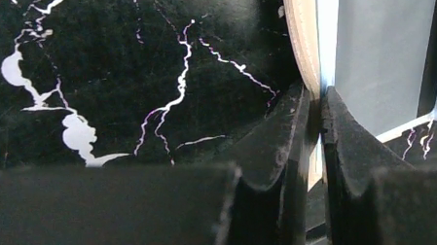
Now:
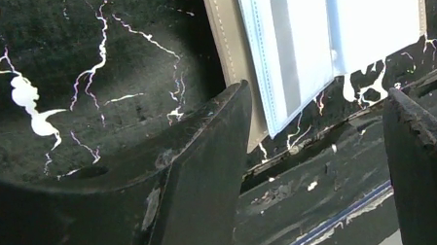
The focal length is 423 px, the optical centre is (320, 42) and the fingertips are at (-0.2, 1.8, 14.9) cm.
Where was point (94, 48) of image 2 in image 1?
[172, 80]
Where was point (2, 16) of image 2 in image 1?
[56, 37]
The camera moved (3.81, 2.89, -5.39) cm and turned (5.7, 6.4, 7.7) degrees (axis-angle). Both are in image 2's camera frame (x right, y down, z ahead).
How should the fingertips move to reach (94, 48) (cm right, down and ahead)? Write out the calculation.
Match in image 1: (172, 80)
Lens distortion: small
Without the rotation = (172, 80) rotated by (-5.7, -6.4, -7.7) degrees = (124, 150)
Parallax in y = 150 - 48 = 102 px
Pixels from centre = 150 - 42 = 108 px
Depth = (focal length · move down - pixels from centre · move ahead) / parallax = (423 · 2.89 - 108 · (-5.39)) / 102 = (1222.47 - (-582.12)) / 102 = 1804.59 / 102 = 17.7 cm
Right of the camera = (x - centre x) · depth / focal length = (94 - 320) · 17.7 / 423 = -9.5 cm
Down from the camera = (y - centre y) · depth / focal length = (48 - 42) · 17.7 / 423 = 0.3 cm
Offset = (right, down, depth) - fingertips = (-9.5, 0.3, 17.7) - (-0.2, 1.8, 14.9) = (-9.3, -1.5, 2.8) cm
Is that point where the fingertips would close? no
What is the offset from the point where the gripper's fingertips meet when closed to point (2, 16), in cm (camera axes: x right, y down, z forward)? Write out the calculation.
Match in image 1: (56, 37)
Lens distortion: small
Without the rotation = (56, 37) rotated by (-5.7, -6.4, -7.7) degrees = (-13, 123)
Parallax in y = 123 - 16 = 107 px
Pixels from centre = 123 - 42 = 81 px
Depth = (focal length · move down - pixels from centre · move ahead) / parallax = (423 · 2.89 - 81 · (-5.39)) / 107 = (1222.47 - (-436.59)) / 107 = 1659.06 / 107 = 15.5 cm
Right of the camera ≈ -11.9 cm
Down from the camera ≈ -1.0 cm
Offset = (right, down, depth) - fingertips = (-11.9, -1.0, 15.5) - (-0.2, 1.8, 14.9) = (-11.7, -2.8, 0.6) cm
Is that point where the fingertips would close? no
